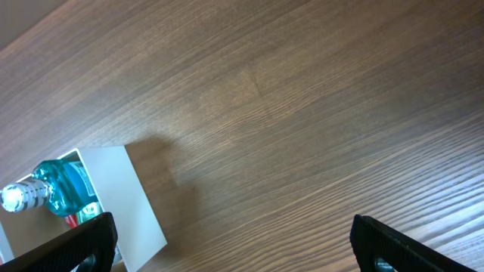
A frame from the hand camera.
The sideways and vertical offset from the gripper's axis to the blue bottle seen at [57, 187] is 0.22 metres left and 0.11 metres down.
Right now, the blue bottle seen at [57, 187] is 0.30 metres from the gripper tips.
